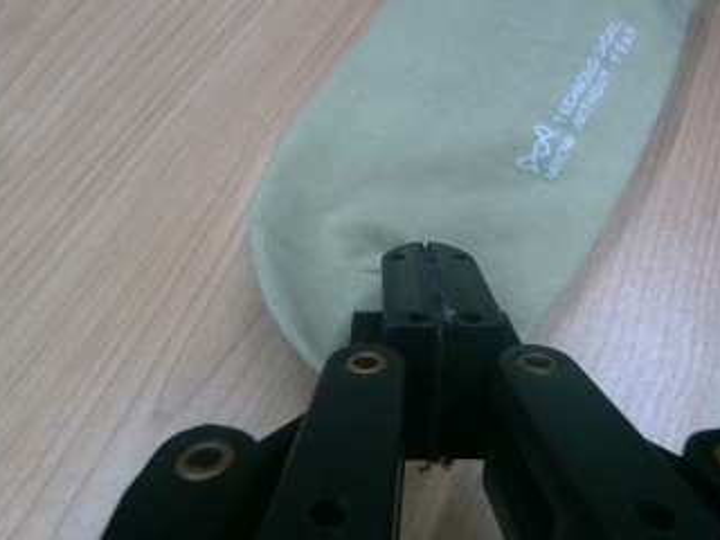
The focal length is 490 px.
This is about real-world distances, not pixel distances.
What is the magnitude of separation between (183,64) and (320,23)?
47mm

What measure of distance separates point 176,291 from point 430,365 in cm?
7.4

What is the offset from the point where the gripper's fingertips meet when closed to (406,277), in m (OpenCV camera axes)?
(-0.005, -0.006, -0.023)

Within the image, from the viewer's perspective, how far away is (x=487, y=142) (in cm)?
11.6

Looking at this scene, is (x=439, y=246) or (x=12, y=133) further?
(x=12, y=133)

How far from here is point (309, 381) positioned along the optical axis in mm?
104

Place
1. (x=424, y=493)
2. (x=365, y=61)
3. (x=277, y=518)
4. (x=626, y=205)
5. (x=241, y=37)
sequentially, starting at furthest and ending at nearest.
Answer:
1. (x=241, y=37)
2. (x=365, y=61)
3. (x=626, y=205)
4. (x=424, y=493)
5. (x=277, y=518)

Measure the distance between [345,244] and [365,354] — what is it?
1.45 inches

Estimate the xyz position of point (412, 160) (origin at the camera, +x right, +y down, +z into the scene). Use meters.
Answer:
(0.013, -0.026, 0.116)

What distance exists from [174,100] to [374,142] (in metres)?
0.07

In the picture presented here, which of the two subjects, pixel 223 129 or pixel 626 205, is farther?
pixel 223 129

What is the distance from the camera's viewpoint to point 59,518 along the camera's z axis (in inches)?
4.03

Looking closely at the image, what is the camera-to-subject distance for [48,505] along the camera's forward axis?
10.4 cm

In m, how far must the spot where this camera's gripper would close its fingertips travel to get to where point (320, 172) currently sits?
0.04

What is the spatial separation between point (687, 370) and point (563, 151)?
0.182 feet

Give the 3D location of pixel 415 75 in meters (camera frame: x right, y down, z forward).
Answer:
(0.015, -0.054, 0.134)

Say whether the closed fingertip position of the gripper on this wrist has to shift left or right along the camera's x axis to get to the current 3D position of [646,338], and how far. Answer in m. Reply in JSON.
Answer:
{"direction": "right", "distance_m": 0.050}

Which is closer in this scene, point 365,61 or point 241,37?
point 365,61

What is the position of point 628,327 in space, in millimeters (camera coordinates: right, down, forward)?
(60, 13, 107)

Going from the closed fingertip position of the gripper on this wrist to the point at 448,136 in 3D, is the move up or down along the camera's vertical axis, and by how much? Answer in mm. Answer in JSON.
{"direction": "up", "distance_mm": 40}

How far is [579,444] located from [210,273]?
96 mm

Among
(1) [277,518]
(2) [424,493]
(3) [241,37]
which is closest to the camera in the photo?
(1) [277,518]

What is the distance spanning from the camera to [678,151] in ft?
0.41

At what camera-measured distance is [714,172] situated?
122 millimetres

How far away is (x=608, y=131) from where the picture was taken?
11.6 cm

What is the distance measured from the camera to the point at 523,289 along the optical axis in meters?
0.10

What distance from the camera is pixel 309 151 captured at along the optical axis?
118 mm
